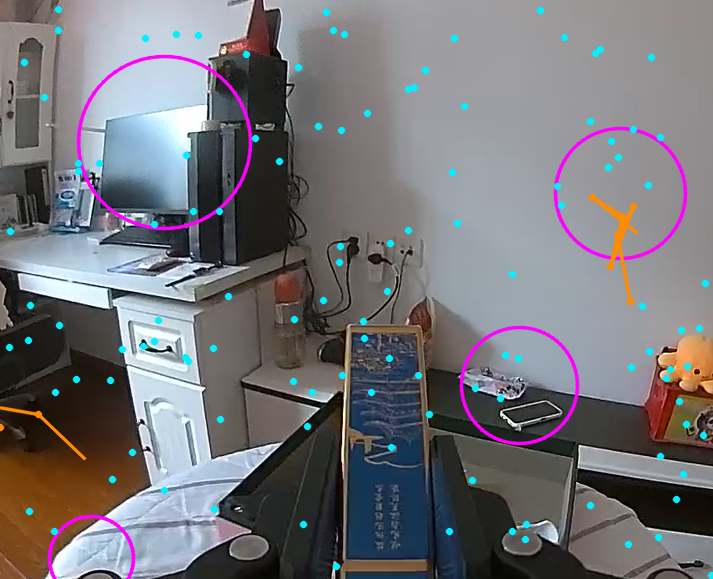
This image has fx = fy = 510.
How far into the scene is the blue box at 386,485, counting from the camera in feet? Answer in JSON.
{"answer_ft": 0.3}
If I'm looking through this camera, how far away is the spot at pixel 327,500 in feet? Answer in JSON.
{"answer_ft": 0.3}
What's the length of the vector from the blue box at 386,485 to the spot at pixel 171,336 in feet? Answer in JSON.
{"answer_ft": 3.9}
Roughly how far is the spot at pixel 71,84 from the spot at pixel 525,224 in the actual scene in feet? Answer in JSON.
{"answer_ft": 6.7}
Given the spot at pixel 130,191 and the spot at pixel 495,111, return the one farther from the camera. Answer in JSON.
{"answer": "spot at pixel 130,191"}
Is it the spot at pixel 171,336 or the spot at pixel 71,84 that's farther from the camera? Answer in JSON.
{"answer": "spot at pixel 71,84"}
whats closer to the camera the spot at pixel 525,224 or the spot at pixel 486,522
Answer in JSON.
{"answer": "spot at pixel 486,522"}
